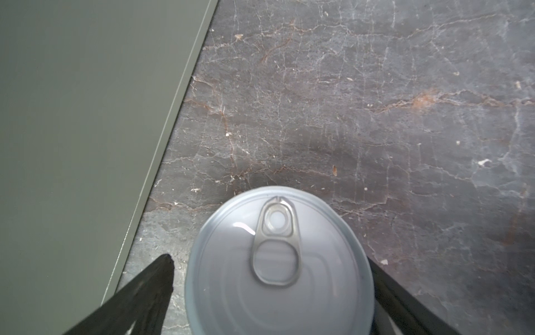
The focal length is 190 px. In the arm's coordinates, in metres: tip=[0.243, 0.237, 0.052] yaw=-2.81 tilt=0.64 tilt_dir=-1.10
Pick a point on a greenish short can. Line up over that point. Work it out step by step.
Greenish short can: pixel (279, 275)
Spot straight below the gripper: (260, 267)
Error right in the picture ≈ 0.010 m
Error up in the picture ≈ 0.003 m
Picture right, in the arm's axes = (cos(yaw), sin(yaw)) = (cos(-2.81), sin(-2.81)) = (-0.946, -0.326)
Picture up, in the arm's axes = (-sin(yaw), cos(yaw)) = (0.326, -0.946)
Move = error right × picture right + error up × picture up = 0.010 × (-0.946, -0.326) + 0.003 × (0.326, -0.946) = (-0.008, -0.006) m
Target = tip + move = (0.243, 0.237) + (-0.008, -0.006) = (0.235, 0.231) m
Length of the move = √((-0.008)² + (-0.006)²) = 0.010 m
Already lined up (within 0.02 m)? 0.010 < 0.02, so yes
